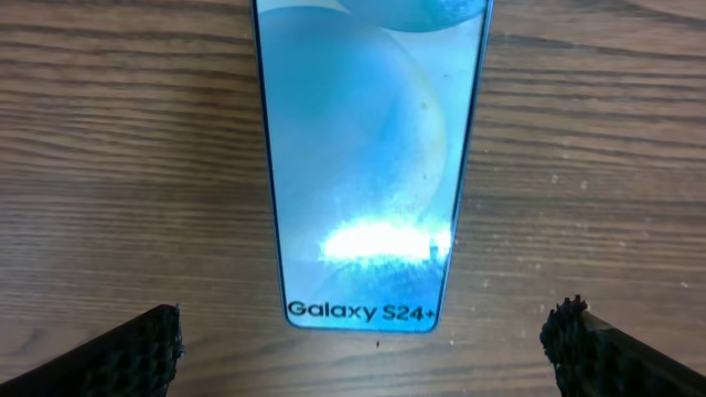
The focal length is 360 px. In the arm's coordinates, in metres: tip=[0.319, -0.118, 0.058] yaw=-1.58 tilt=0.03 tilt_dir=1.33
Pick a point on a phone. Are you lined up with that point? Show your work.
Phone: pixel (364, 191)
Where the gripper would land: (355, 224)
Error right in the picture ≈ 0.003 m
Error up in the picture ≈ 0.015 m
Picture right, in the arm's axes = (cos(yaw), sin(yaw)) = (cos(-1.58), sin(-1.58)) = (-0.009, -1.000)
Picture up, in the arm's axes = (-sin(yaw), cos(yaw)) = (1.000, -0.009)
Move = error right × picture right + error up × picture up = 0.003 × (-0.009, -1.000) + 0.015 × (1.000, -0.009) = (0.015, -0.003) m
Target = tip + move = (0.319, -0.118) + (0.015, -0.003) = (0.334, -0.121) m
Length of the move = √(0.015² + (-0.003)²) = 0.015 m
Lined up (within 0.02 m)? 0.015 < 0.02, so yes
